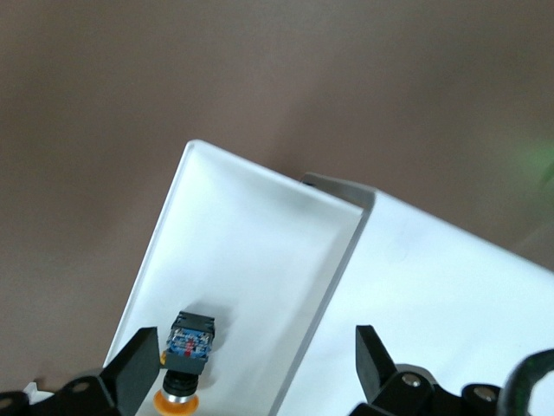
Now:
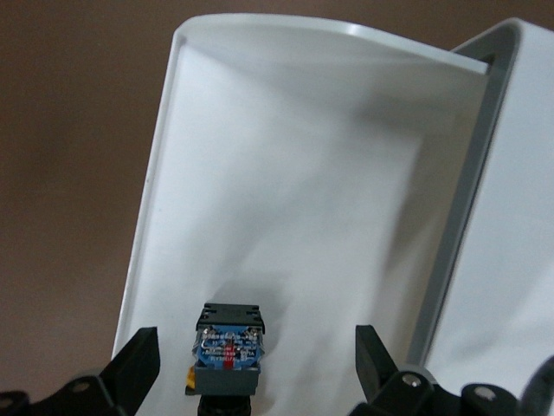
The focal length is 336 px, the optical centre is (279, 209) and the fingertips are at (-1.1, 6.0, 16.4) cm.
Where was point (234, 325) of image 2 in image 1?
[195, 330]
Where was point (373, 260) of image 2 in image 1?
[295, 300]
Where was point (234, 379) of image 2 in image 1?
[189, 363]
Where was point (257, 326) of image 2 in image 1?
[209, 333]
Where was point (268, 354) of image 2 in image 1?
[215, 350]
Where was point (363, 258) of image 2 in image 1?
[289, 298]
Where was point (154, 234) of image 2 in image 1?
[155, 263]
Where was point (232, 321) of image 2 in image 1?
[194, 327]
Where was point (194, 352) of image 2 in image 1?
[167, 342]
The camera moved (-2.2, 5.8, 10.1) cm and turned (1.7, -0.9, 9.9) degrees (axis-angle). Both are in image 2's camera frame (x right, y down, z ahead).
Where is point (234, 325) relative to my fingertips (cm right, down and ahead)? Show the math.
Match in image 1: (195, 330)
Lens distortion: small
With the camera's turn undone = (195, 330) rotated by (-1.7, 0.9, -9.9) degrees = (223, 353)
Shift in y = 353 - 325 = 28 px
Pixels from centre = 353 - 209 = 144 px
Depth = (focal length · move down - pixels from centre · move ahead) / shift = (336 · 5.8 - 144 · 10.1) / 28 = (1948.8 - 1454.4) / 28 = 494.4 / 28 = 17.7 cm
Right of the camera = (x - centre x) · depth / focal length = (234 - 279) · 17.7 / 336 = -2.4 cm
Down from the camera = (y - centre y) · depth / focal length = (325 - 209) · 17.7 / 336 = 6.1 cm
Offset = (right, down, depth) - fingertips = (-2.4, 6.1, 17.7) - (-1.1, 6.0, 16.4) = (-1.3, 0.1, 1.3) cm
Between the fingers? maybe
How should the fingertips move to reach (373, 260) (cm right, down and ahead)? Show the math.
Match in image 1: (295, 300)
Lens distortion: small
With the camera's turn undone = (295, 300) rotated by (-1.7, 0.9, -9.9) degrees = (317, 306)
Shift in x = 317 - 373 = -56 px
Pixels from centre = 317 - 279 = 38 px
Depth = (focal length · move right - pixels from centre · move ahead) / shift = (336 · (-2.2) - 38 · 10.1) / (-56) = (-739.2 - 383.8) / (-56) = -1123 / (-56) = 20.1 cm
Right of the camera = (x - centre x) · depth / focal length = (373 - 279) · 20.1 / 336 = 5.6 cm
Down from the camera = (y - centre y) · depth / focal length = (260 - 209) · 20.1 / 336 = 3.1 cm
Offset = (right, down, depth) - fingertips = (5.6, 3.1, 20.1) - (-1.1, 6.0, 16.4) = (6.7, -2.9, 3.7) cm
Between the fingers? no
